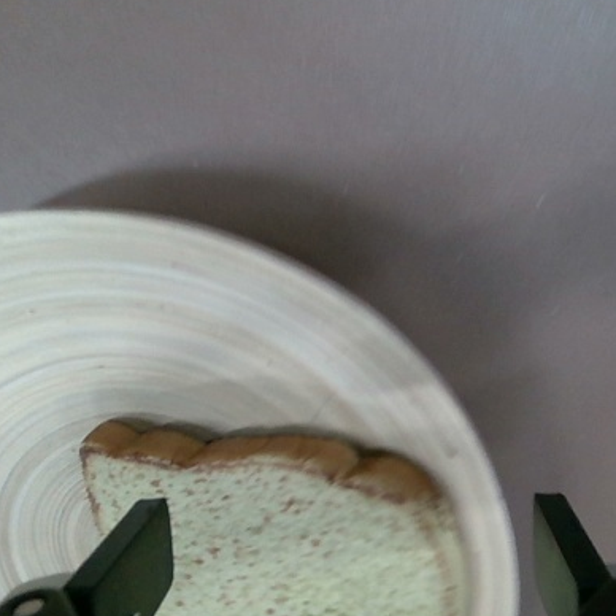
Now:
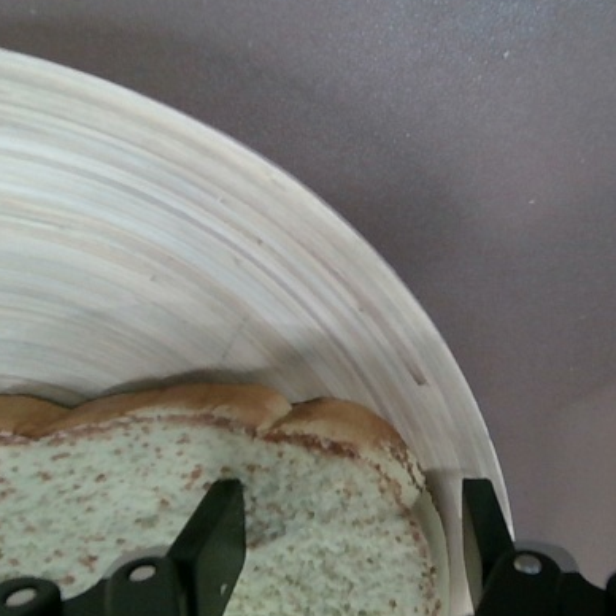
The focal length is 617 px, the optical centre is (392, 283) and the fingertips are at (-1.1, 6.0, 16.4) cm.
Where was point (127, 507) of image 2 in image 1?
[242, 519]
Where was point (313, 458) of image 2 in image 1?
[372, 502]
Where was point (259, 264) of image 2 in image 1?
[343, 363]
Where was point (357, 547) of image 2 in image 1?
[399, 565]
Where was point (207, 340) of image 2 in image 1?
[303, 406]
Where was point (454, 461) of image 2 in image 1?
[475, 508]
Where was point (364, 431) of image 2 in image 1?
[409, 485]
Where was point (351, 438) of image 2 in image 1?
[399, 491]
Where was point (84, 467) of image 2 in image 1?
[216, 489]
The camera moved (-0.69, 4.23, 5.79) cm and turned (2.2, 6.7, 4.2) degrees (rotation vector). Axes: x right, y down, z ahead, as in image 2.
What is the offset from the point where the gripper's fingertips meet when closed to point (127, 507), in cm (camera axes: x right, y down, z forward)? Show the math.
Same point in image 1: (242, 519)
Lens distortion: small
Without the rotation = (242, 519) rotated by (-2.2, -6.7, -4.2) degrees = (180, 569)
Shift in y = 569 − 507 = 62 px
Pixels from centre = 569 − 283 = 286 px
Depth = (focal length × move down − pixels from centre × move ahead) / shift = (617 × 4.23 − 286 × 5.79) / 62 = (2609.91 − 1655.94) / 62 = 953.97 / 62 = 15.4 cm
Right of the camera = (x − centre x) × depth / focal length = (127 − 392) × 15.4 / 617 = -6.6 cm
Down from the camera = (y − centre y) × depth / focal length = (507 − 283) × 15.4 / 617 = 5.6 cm
Offset = (right, down, depth) − fingertips = (-6.6, 5.6, 15.4) − (-1.1, 6.0, 16.4) = (-5.5, -0.4, -1.0) cm
Is that point where the fingertips would close? no
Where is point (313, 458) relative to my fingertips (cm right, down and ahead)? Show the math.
Same point in image 1: (372, 502)
Lens distortion: small
Without the rotation = (372, 502) rotated by (-2.2, -6.7, -4.2) degrees = (316, 535)
Shift in y = 535 − 458 = 77 px
Pixels from centre = 535 − 283 = 252 px
Depth = (focal length × move down − pixels from centre × move ahead) / shift = (617 × 4.23 − 252 × 5.79) / 77 = (2609.91 − 1459.08) / 77 = 1150.83 / 77 = 14.9 cm
Right of the camera = (x − centre x) × depth / focal length = (313 − 392) × 14.9 / 617 = -1.9 cm
Down from the camera = (y − centre y) × depth / focal length = (458 − 283) × 14.9 / 617 = 4.2 cm
Offset = (right, down, depth) − fingertips = (-1.9, 4.2, 14.9) − (-1.1, 6.0, 16.4) = (-0.8, -1.8, -1.5) cm
Is that point where the fingertips would close? no
